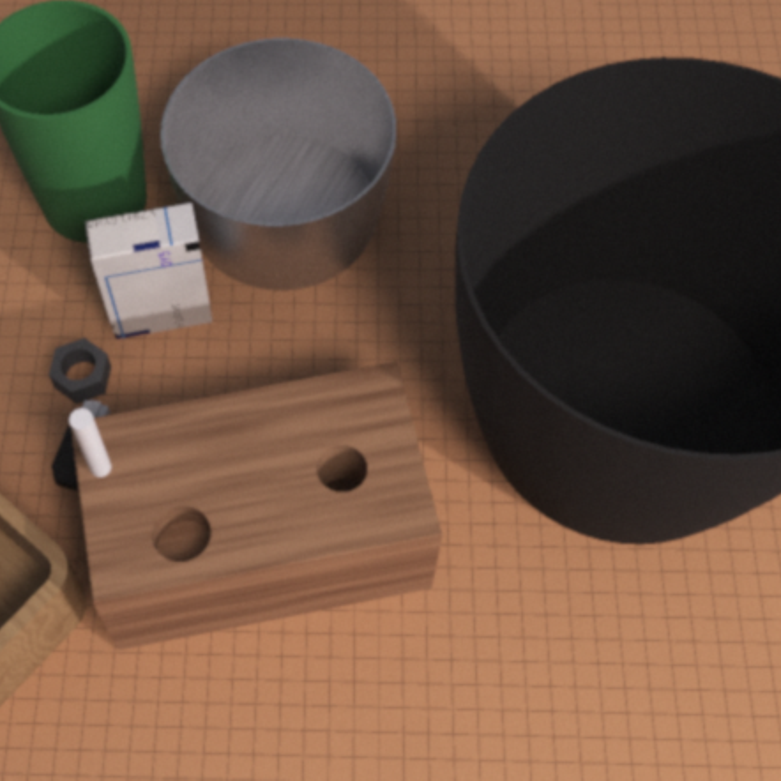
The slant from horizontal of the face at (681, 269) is 76°.
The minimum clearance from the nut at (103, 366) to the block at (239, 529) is 43 mm.
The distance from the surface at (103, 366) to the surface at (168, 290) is 49 mm.
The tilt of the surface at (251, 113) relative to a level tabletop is 82°.
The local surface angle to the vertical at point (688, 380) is 90°.
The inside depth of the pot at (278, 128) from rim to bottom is 66 mm.
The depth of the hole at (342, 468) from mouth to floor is 36 mm.
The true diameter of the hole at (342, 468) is 21 mm.
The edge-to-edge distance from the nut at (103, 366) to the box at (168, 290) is 12 mm.
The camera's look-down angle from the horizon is 63°.
